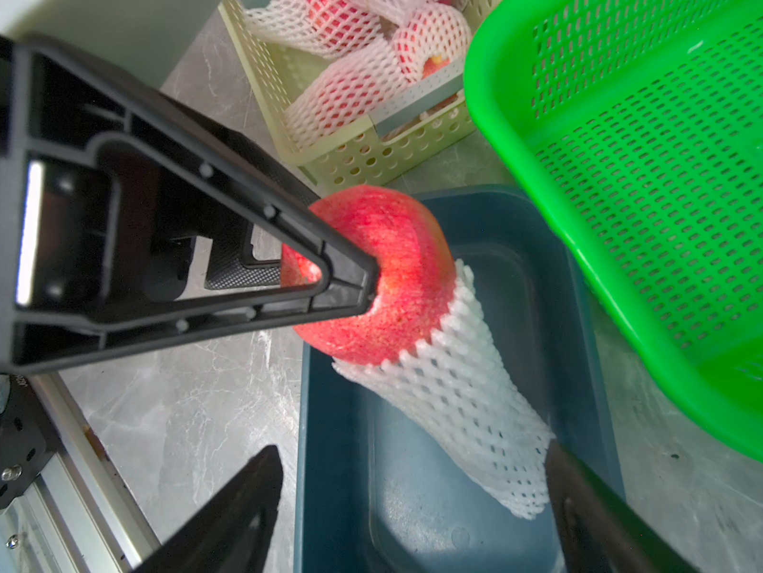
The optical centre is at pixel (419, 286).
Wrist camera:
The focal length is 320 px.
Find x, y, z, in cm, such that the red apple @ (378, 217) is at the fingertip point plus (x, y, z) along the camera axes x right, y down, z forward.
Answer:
(-1.2, -6.9, 0.6)
